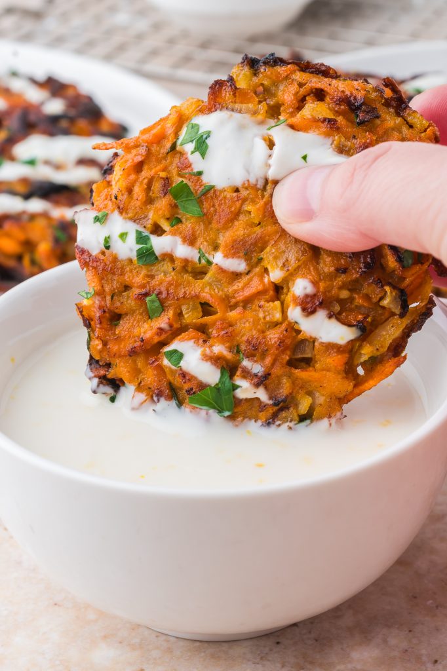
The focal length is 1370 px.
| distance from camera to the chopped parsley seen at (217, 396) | 33.3 centimeters |
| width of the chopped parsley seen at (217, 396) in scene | 0.8 centimeters |
